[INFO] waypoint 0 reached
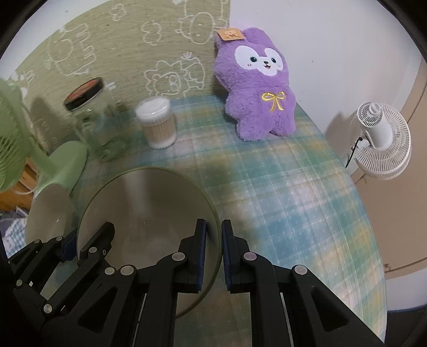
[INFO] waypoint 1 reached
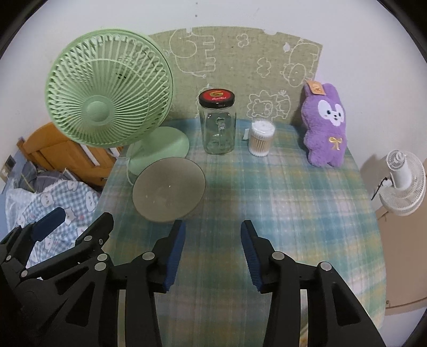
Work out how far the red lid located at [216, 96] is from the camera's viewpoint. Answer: About 28.7 centimetres
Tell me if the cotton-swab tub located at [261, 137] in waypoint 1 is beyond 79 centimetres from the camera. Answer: Nope
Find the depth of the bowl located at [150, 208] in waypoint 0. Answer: About 16.0 centimetres
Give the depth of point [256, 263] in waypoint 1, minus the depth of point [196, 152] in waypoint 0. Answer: -18.1 centimetres
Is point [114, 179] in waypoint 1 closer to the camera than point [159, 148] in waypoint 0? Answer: Nope
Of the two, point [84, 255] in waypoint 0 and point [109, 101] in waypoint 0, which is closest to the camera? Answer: Point [84, 255] in waypoint 0
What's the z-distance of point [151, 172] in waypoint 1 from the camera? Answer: About 28.6 centimetres
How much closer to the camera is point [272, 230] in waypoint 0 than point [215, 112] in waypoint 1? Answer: 9.6 centimetres
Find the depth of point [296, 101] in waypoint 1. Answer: About 37.5 centimetres
